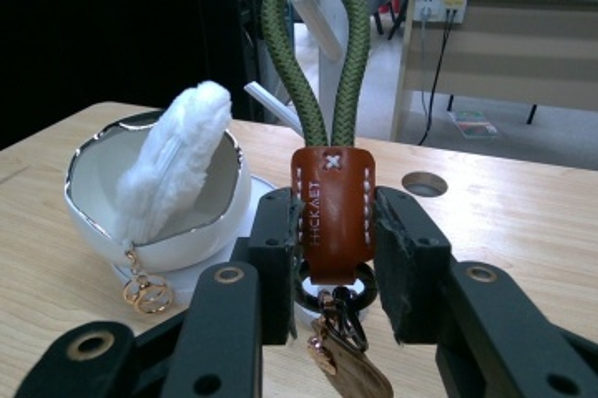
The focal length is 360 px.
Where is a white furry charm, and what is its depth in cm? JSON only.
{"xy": [160, 186], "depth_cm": 21.3}
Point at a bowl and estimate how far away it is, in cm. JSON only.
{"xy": [196, 232], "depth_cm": 24.7}
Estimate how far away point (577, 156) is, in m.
1.560
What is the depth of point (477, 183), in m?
0.401
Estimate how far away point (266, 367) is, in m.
0.241
